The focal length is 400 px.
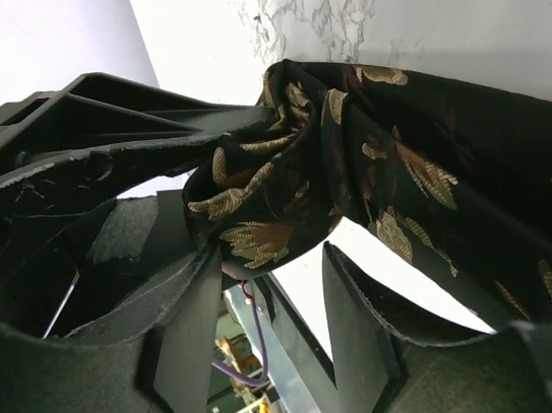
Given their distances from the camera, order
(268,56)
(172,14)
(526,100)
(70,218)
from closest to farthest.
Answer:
1. (526,100)
2. (70,218)
3. (268,56)
4. (172,14)

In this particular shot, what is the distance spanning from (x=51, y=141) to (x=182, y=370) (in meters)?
0.088

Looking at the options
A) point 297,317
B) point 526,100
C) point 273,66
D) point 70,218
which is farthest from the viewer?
point 297,317

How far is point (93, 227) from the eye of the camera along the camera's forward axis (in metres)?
0.165

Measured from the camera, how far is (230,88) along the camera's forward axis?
0.271 metres

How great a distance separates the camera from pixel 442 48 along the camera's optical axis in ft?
0.308

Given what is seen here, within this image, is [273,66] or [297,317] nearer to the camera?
[273,66]

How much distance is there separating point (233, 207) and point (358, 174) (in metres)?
0.043

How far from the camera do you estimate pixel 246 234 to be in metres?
0.139

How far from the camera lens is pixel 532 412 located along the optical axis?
0.034 meters

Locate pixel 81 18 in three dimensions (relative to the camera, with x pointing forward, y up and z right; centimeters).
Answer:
(55.2, 26.7, -27.5)

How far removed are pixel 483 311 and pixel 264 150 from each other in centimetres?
8.3

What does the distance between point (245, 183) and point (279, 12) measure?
7.5 centimetres

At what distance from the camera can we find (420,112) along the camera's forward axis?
0.102 meters

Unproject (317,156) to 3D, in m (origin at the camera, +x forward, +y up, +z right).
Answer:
(0.139, 0.017, 0.015)

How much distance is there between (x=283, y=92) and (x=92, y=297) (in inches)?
4.27

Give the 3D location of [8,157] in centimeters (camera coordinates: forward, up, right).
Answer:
(10.7, 1.3, -7.3)

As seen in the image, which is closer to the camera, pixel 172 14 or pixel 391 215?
pixel 391 215

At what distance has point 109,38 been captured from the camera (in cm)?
58.1

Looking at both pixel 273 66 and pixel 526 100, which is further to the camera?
pixel 273 66

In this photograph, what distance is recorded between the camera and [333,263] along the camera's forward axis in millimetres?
120

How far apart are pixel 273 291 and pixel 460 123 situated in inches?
14.15

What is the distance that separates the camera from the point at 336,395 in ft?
1.156
